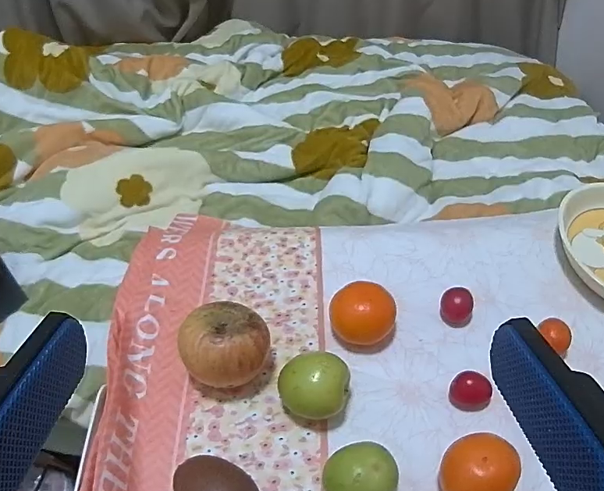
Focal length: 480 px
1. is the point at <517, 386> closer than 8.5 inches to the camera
yes
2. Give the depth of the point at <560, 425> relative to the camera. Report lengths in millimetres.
about 80 millimetres
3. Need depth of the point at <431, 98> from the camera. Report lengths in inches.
about 39.5 inches
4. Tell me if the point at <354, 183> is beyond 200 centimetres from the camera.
no
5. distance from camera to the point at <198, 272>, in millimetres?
about 478 millimetres
